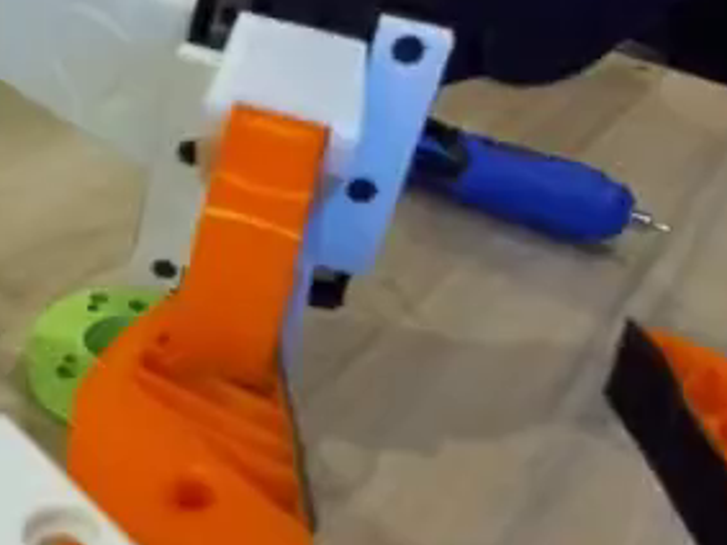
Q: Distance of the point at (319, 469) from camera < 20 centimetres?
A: no
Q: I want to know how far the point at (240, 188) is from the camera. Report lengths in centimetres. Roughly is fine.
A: ~16 centimetres
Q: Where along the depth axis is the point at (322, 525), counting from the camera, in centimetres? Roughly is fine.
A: ~37 centimetres
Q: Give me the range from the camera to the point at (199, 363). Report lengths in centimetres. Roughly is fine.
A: ~15 centimetres
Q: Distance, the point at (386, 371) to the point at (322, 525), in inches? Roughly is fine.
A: ~4 inches
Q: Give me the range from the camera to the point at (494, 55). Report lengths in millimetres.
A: ~315 millimetres
